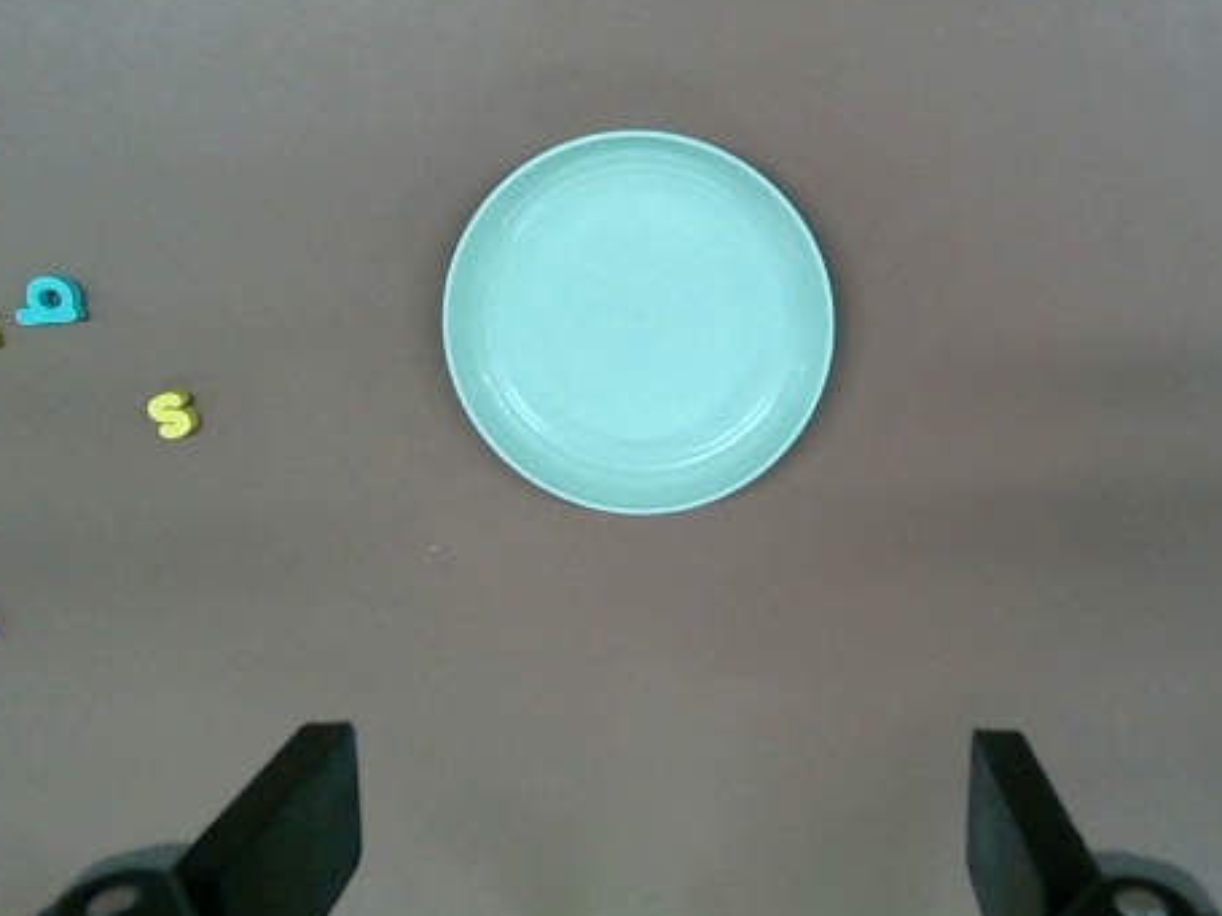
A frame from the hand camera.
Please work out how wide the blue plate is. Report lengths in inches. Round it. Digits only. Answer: 8
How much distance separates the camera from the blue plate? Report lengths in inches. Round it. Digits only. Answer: 21
